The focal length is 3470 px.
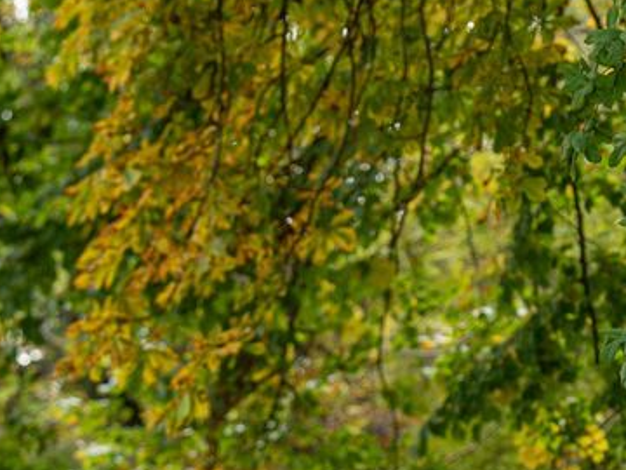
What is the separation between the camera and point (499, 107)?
48.2 feet

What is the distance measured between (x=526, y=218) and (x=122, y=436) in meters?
8.43

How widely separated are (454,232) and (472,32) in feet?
47.7

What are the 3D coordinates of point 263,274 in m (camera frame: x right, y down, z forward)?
(-0.22, 0.18, 15.52)

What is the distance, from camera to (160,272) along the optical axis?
1481 centimetres

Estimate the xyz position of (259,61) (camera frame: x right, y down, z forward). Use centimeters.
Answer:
(-24, -77, 1554)

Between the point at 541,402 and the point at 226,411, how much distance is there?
6.05 feet

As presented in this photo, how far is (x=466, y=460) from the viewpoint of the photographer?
27.7 m

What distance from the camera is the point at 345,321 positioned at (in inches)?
870

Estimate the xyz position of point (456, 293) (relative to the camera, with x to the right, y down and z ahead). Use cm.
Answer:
(99, 40, 2386)

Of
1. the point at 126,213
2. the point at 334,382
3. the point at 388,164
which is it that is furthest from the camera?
the point at 334,382

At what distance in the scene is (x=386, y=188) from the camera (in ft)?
63.7

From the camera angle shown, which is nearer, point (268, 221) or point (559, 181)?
point (268, 221)

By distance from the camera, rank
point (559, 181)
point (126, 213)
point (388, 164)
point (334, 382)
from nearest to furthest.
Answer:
1. point (126, 213)
2. point (559, 181)
3. point (388, 164)
4. point (334, 382)

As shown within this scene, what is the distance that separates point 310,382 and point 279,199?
9.35m

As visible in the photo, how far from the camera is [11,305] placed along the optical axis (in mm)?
22922

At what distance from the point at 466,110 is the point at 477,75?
112 cm

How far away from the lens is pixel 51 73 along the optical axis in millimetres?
16229

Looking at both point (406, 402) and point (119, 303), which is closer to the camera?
point (119, 303)

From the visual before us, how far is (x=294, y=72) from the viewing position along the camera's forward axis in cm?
1585

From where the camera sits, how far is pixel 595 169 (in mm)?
20929

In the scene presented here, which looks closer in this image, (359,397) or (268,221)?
(268,221)

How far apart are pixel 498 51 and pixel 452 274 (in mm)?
11641
